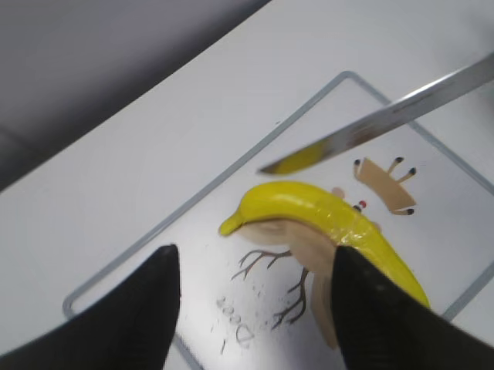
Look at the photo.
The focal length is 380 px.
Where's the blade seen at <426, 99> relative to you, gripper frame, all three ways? 16.4 centimetres right; 1.3 centimetres up; 26.2 centimetres forward
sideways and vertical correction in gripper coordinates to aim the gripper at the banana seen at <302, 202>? 4.2 centimetres right; 6.1 centimetres down
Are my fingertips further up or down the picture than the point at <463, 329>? up
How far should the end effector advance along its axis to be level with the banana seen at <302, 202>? 19.0 centimetres
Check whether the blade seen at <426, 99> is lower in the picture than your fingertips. no
